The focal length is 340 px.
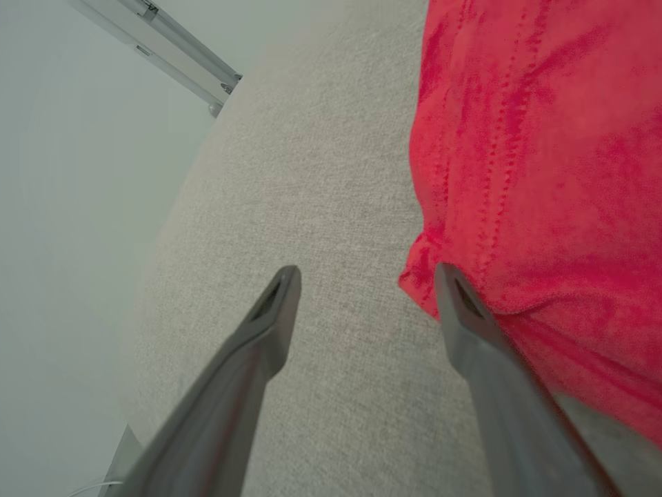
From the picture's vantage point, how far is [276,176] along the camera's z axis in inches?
9.95

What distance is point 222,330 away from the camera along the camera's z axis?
232mm

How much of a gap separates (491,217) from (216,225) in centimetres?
25.7

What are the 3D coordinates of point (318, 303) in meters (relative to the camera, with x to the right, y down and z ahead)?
(-0.006, 0.027, 0.170)

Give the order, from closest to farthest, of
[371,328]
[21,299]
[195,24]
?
1. [371,328]
2. [21,299]
3. [195,24]

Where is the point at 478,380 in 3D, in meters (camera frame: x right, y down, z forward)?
(0.032, 0.029, 0.071)

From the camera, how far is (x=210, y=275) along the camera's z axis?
0.897 ft

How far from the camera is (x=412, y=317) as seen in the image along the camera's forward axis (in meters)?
0.129

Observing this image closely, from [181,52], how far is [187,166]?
31.3 cm

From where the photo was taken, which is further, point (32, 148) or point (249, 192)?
point (32, 148)

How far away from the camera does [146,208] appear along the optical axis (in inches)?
36.52

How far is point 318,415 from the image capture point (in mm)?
149

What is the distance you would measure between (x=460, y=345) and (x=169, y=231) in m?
0.399

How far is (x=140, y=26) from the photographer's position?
87.5 centimetres

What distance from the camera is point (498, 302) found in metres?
0.089

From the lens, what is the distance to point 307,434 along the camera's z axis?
0.495ft

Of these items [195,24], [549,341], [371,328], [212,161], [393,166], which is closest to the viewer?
[549,341]

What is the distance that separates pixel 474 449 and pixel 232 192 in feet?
0.866

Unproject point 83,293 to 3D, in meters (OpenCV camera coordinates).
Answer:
(-0.606, 0.109, 0.853)

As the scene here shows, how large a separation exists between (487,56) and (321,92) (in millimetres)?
187

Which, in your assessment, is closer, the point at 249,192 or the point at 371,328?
the point at 371,328

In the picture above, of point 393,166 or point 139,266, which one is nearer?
point 393,166

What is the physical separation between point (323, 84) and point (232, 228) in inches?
5.24
